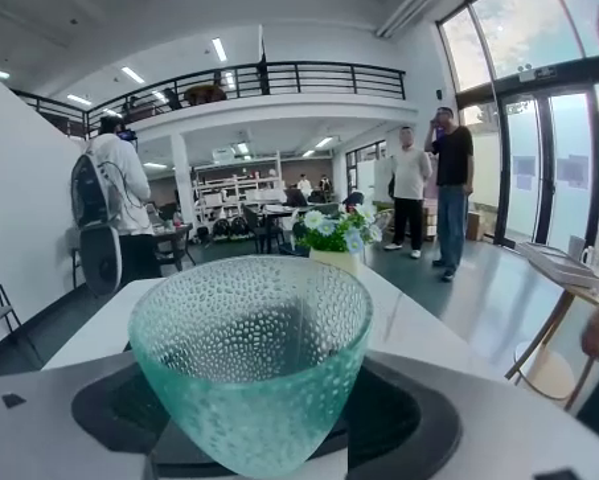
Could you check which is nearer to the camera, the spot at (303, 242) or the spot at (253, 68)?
spot at (303, 242)

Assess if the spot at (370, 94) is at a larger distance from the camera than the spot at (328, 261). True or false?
true

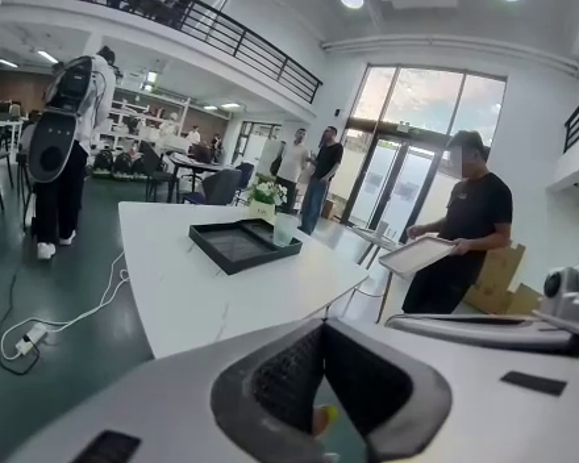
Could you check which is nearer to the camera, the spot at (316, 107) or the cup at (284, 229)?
cup at (284, 229)

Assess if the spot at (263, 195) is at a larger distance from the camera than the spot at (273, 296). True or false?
true

